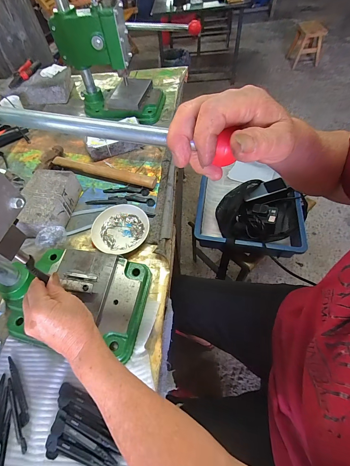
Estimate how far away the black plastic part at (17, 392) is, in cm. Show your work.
Endpoints: (10, 356), (26, 425)
Real size ≈ 10.8 cm
Size in pixels = √((26 - 10)² + (425 - 356)²) = 71 px
Focal length ≈ 240 px
Distance = focal length · real size / size in pixels = 240 · 10.8 / 71 = 36.5 cm
